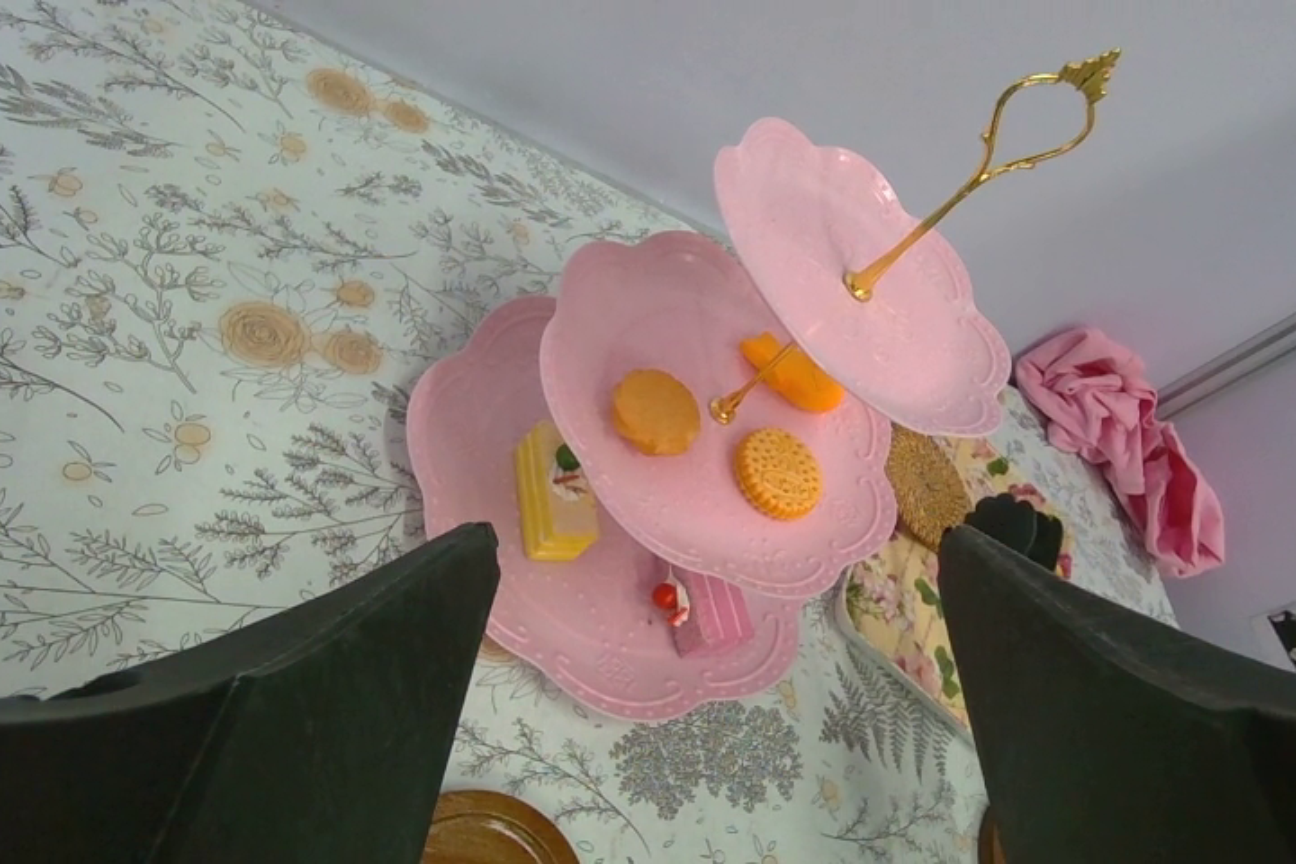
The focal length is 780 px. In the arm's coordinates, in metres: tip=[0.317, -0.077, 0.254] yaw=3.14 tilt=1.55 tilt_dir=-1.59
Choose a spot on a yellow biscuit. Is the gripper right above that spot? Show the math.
Yellow biscuit: pixel (774, 463)
Going straight down, the gripper lands at: (379, 803)
Gap right in the image ≈ 0.116 m
Gap up in the image ≈ 0.145 m
Image right, in the arm's axes = (cos(yaw), sin(yaw)) = (cos(3.14), sin(3.14)) = (-1.000, 0.002)
Image up, in the arm's axes = (-sin(yaw), cos(yaw)) = (-0.002, -1.000)
Move = gap right × image right + gap up × image up = 0.116 × (-1.000, 0.002) + 0.145 × (-0.002, -1.000) = (-0.116, -0.145) m
New position = tip + move = (0.317, -0.077) + (-0.116, -0.145) = (0.201, -0.222) m
Distance to move = √((-0.116)² + (-0.145)²) = 0.186 m
Lined up (within 0.02 m)? 0.186 ≥ 0.02, so no
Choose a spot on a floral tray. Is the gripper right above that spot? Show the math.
Floral tray: pixel (891, 603)
Going straight down, the gripper lands at: (379, 803)
Gap right in the image ≈ 0.305 m
Gap up in the image ≈ 0.171 m
Image right, in the arm's axes = (cos(yaw), sin(yaw)) = (cos(3.14), sin(3.14)) = (-1.000, 0.002)
Image up, in the arm's axes = (-sin(yaw), cos(yaw)) = (-0.002, -1.000)
Move = gap right × image right + gap up × image up = 0.305 × (-1.000, 0.002) + 0.171 × (-0.002, -1.000) = (-0.305, -0.170) m
New position = tip + move = (0.317, -0.077) + (-0.305, -0.170) = (0.012, -0.247) m
Distance to move = √((-0.305)² + (-0.170)²) = 0.349 m
Lined up (within 0.02 m)? 0.349 ≥ 0.02, so no
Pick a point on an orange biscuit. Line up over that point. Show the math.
Orange biscuit: pixel (654, 400)
Going straight down, the gripper lands at: (379, 803)
Gap right in the image ≈ 0.047 m
Gap up in the image ≈ 0.149 m
Image right, in the arm's axes = (cos(yaw), sin(yaw)) = (cos(3.14), sin(3.14)) = (-1.000, 0.002)
Image up, in the arm's axes = (-sin(yaw), cos(yaw)) = (-0.002, -1.000)
Move = gap right × image right + gap up × image up = 0.047 × (-1.000, 0.002) + 0.149 × (-0.002, -1.000) = (-0.047, -0.149) m
New position = tip + move = (0.317, -0.077) + (-0.047, -0.149) = (0.270, -0.226) m
Distance to move = √((-0.047)² + (-0.149)²) = 0.156 m
Lined up to begin with (within 0.02 m)? 0.156 ≥ 0.02, so no
